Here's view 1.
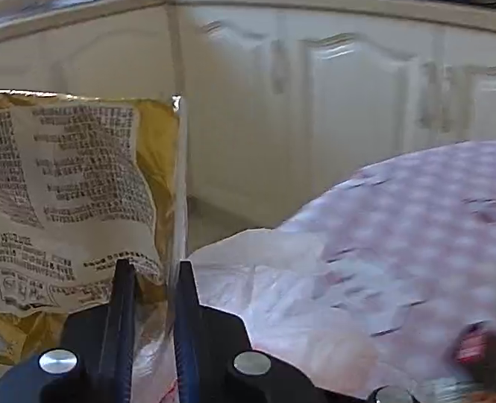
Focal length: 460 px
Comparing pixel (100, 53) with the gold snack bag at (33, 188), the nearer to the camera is the gold snack bag at (33, 188).
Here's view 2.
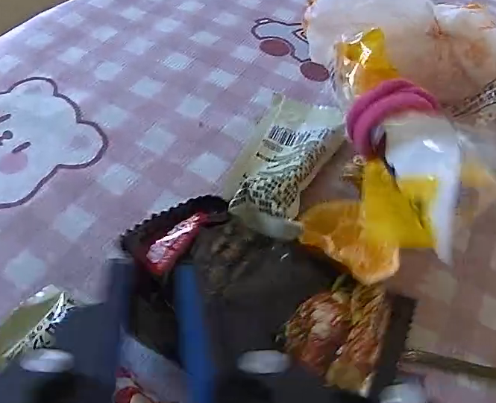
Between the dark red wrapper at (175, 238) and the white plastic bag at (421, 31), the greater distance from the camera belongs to the white plastic bag.
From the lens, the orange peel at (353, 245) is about 0.14 m away.
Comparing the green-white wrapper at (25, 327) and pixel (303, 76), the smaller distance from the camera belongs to the green-white wrapper at (25, 327).
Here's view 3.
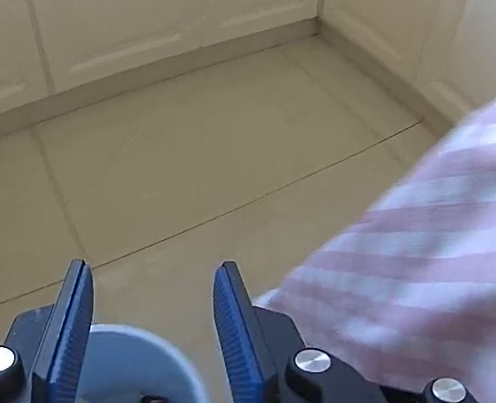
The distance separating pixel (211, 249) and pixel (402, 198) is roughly 0.72 m.
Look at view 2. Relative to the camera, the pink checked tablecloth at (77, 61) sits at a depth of 0.21 m.
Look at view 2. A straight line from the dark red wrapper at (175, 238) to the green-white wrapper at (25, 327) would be 0.05 m long.
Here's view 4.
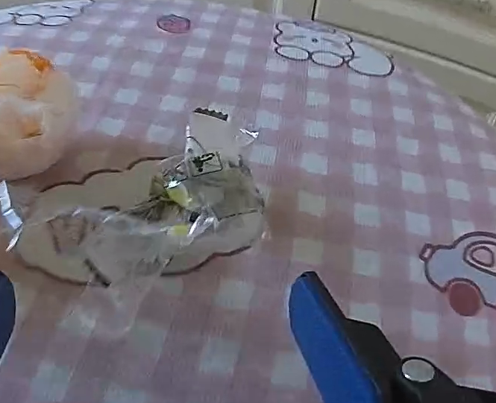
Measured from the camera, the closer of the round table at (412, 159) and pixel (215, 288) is pixel (215, 288).
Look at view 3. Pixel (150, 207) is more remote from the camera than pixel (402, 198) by 0.74 m.
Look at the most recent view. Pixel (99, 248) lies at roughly 0.16 m from the camera.
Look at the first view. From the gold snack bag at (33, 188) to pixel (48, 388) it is 0.07 m.
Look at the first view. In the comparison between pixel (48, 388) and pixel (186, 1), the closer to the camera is pixel (48, 388).
